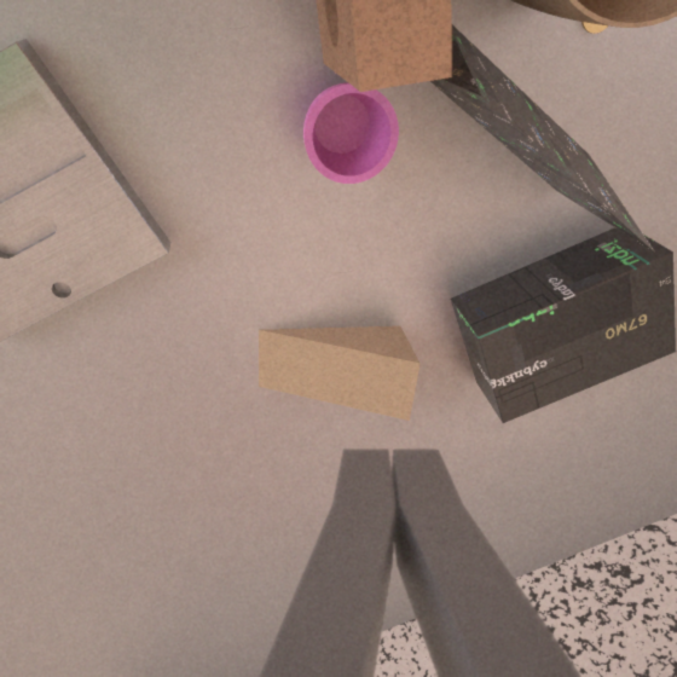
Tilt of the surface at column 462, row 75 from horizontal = 90°
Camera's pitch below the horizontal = 56°
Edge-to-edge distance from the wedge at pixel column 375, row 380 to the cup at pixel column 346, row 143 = 11.9 cm
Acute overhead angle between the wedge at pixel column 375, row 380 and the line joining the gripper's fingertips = 5°
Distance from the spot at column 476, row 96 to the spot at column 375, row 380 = 20.6 cm
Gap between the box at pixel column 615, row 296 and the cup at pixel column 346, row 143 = 12.7 cm
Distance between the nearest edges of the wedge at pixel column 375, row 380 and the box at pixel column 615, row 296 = 4.2 cm
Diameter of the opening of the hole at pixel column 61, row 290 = 1.1 cm
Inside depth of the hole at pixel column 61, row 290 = 0.6 cm
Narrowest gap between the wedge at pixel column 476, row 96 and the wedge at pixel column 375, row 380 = 14.1 cm
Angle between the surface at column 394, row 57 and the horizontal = 0°
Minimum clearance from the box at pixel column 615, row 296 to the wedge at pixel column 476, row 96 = 4.6 cm
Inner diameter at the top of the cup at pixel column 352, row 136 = 4.3 cm
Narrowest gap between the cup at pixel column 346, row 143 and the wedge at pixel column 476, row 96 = 2.6 cm
